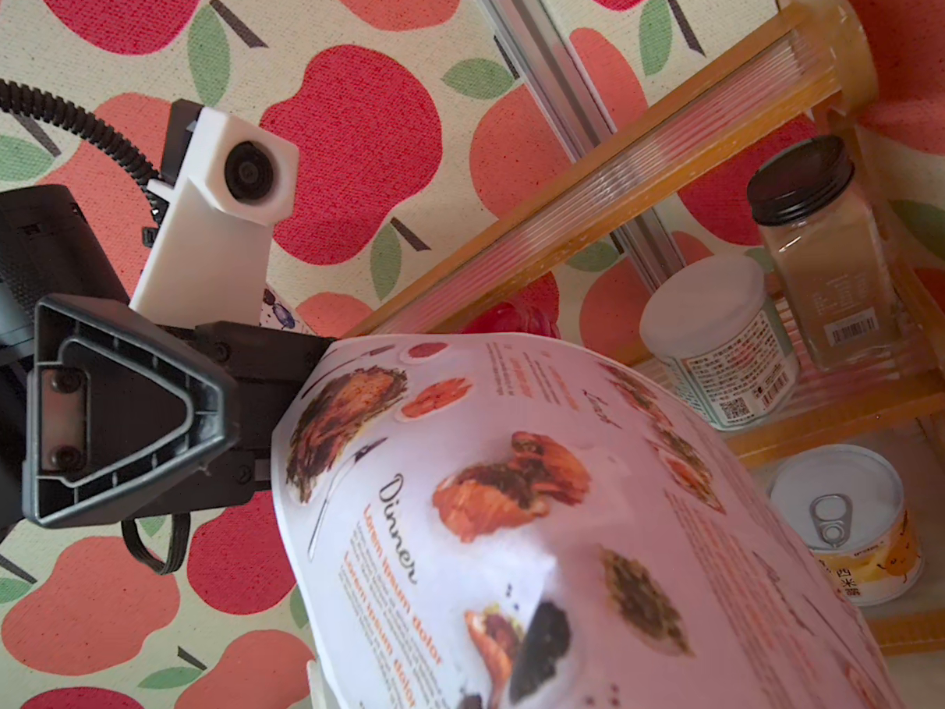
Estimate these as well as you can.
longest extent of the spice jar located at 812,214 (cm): 10.6
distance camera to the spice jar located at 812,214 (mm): 241
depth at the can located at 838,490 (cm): 32.7
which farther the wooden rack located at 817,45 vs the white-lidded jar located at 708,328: white-lidded jar
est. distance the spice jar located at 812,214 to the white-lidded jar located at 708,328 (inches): 2.5
